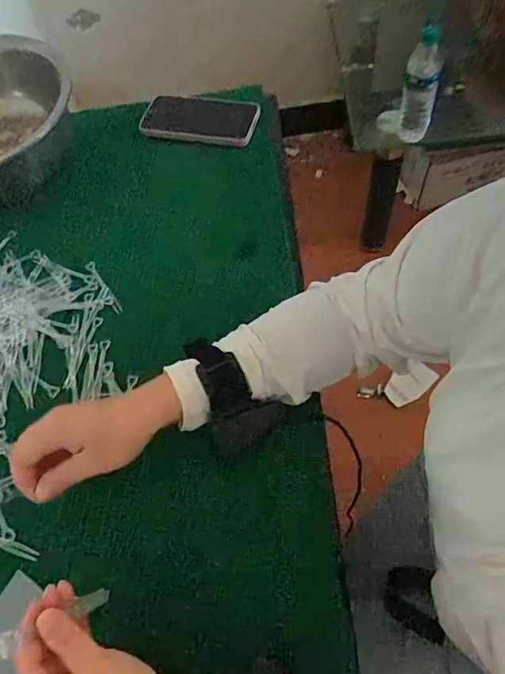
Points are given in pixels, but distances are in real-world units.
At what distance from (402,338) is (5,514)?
1.244 ft

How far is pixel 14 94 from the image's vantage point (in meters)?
0.649

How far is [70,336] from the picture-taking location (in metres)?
0.511

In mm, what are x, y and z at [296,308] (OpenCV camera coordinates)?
(39, -25, 424)

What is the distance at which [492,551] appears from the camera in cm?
29.5

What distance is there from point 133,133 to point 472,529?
1.964 feet

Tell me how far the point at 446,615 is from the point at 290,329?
26.0 centimetres

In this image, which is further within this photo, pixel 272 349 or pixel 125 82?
pixel 125 82

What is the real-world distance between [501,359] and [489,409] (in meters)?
0.032

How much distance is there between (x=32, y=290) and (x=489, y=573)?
50.7 centimetres

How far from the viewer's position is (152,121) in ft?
2.075

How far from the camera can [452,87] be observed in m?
1.019

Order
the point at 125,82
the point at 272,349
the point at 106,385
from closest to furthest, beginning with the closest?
the point at 272,349, the point at 106,385, the point at 125,82

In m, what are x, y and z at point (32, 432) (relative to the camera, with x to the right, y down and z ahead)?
(-0.178, 0.077, 0.388)

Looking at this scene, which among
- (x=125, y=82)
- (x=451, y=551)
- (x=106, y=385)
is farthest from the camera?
(x=125, y=82)

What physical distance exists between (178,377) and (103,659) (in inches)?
7.89

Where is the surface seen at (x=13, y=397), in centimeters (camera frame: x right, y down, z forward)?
(-24.4, 6.1, 48.9)

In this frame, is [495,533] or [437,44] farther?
[437,44]

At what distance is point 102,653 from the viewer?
318mm

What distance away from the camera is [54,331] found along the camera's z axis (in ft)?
1.694

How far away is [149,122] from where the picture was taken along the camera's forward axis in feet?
2.076

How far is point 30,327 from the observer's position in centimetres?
51.7

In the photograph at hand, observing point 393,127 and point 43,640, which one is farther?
point 393,127
